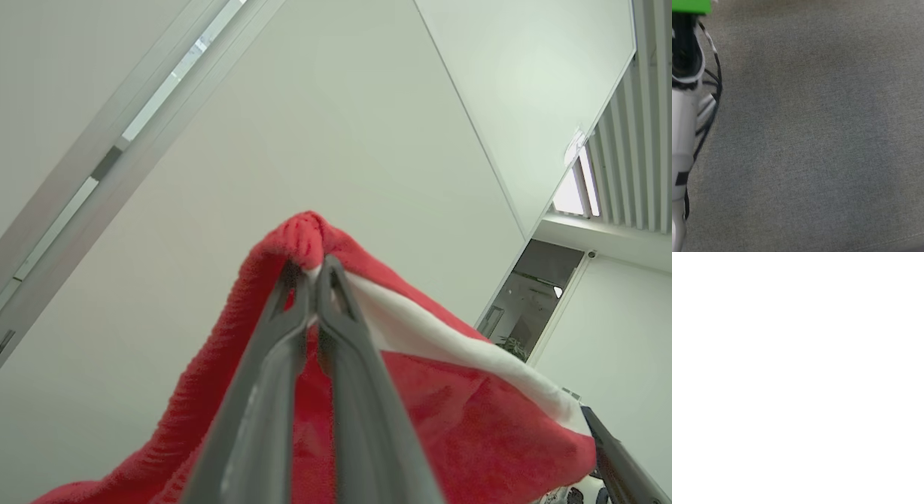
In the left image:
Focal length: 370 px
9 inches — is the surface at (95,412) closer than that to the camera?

No.

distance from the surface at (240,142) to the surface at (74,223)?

Around 9.1 inches.

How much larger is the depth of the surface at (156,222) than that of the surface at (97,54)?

Around 3.7 inches.

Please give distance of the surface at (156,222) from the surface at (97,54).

Around 7.8 inches.

